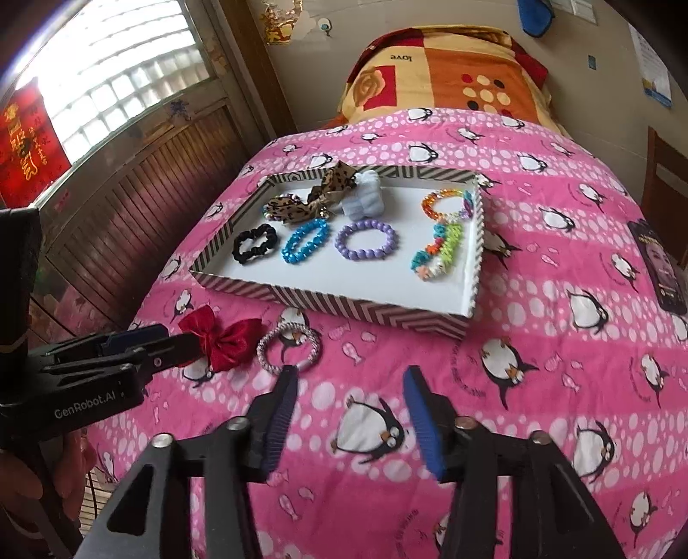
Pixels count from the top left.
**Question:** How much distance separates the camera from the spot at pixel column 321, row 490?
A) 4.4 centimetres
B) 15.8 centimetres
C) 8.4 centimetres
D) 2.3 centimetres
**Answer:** B

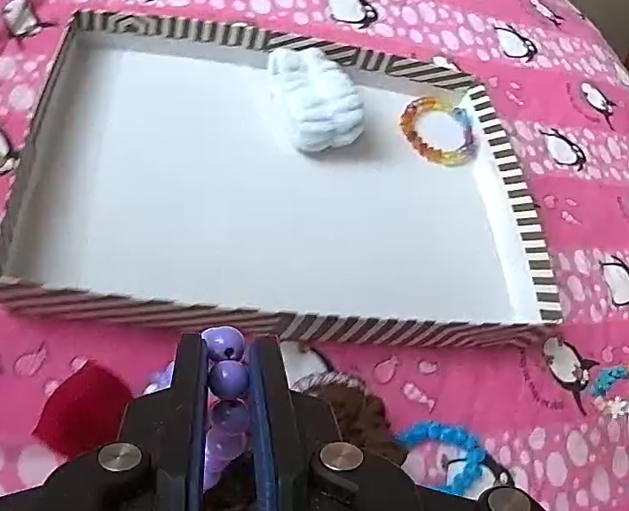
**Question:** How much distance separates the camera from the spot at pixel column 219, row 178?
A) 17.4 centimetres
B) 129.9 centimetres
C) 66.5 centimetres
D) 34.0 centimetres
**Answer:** D

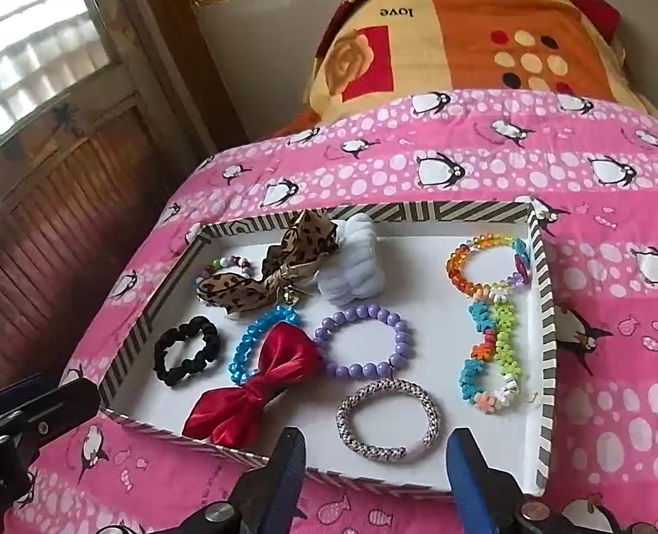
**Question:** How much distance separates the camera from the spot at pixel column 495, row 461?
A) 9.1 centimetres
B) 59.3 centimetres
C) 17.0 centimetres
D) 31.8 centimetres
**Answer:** C

